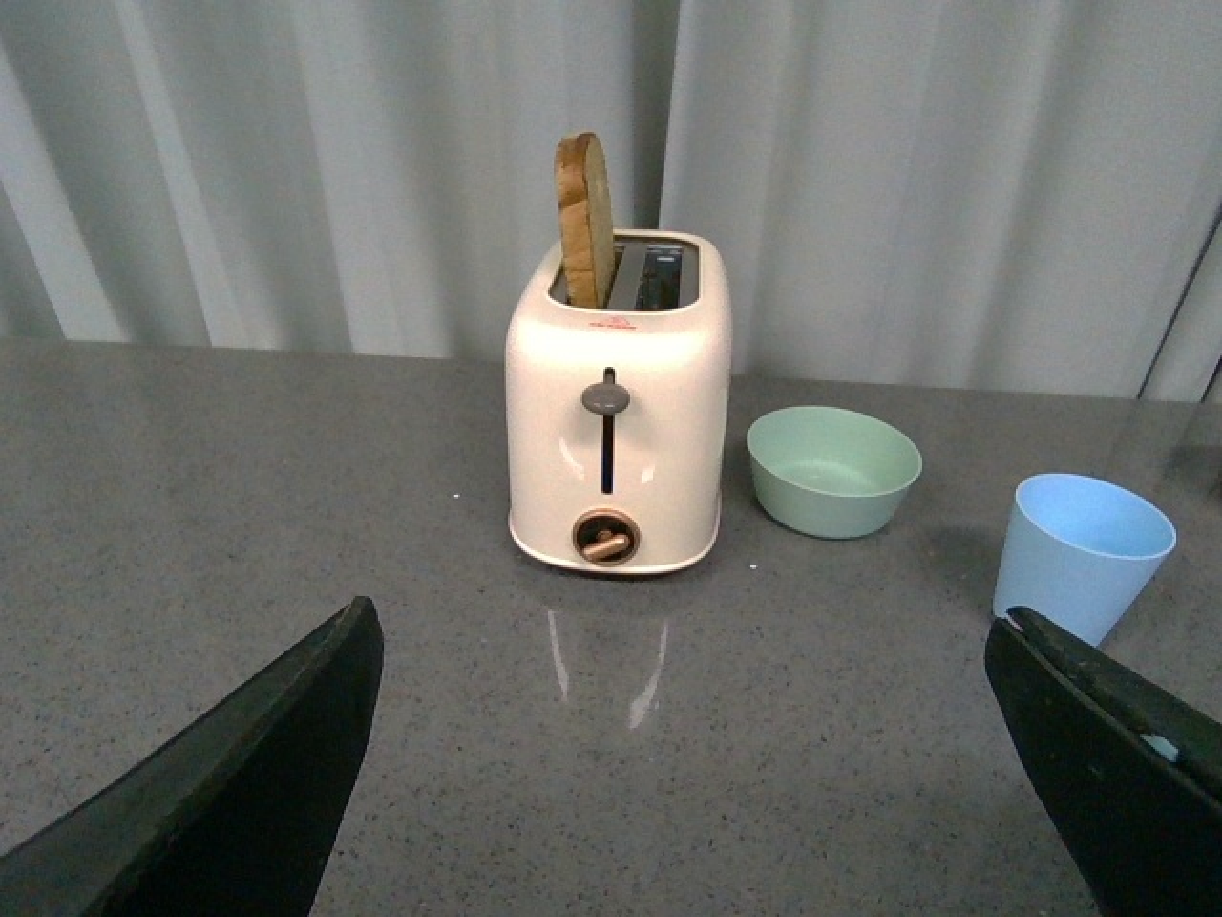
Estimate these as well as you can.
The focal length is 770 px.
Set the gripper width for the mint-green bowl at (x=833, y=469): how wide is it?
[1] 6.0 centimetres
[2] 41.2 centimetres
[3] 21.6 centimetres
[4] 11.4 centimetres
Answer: 4
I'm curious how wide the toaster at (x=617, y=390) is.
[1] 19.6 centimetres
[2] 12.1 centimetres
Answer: 2
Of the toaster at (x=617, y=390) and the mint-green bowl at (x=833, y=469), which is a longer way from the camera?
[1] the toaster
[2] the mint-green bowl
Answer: 2
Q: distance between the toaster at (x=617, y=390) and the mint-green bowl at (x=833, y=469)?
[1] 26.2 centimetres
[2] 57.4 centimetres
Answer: 1
